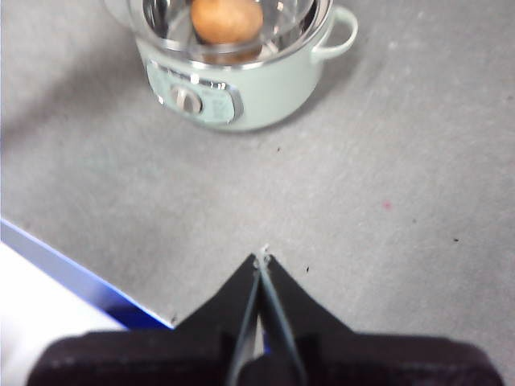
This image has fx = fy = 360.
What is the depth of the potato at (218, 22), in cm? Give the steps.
True size ≈ 9.1 cm
Opposite edges: (192, 22), (262, 22)
Apparent size = 262 - 192 = 70 px
Distance from the camera = focal length × true size / apparent size = 360 × 9.1 / 70 = 46.8 cm
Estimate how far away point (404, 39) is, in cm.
57.0
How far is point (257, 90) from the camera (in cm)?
41.0
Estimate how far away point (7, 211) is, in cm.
45.5
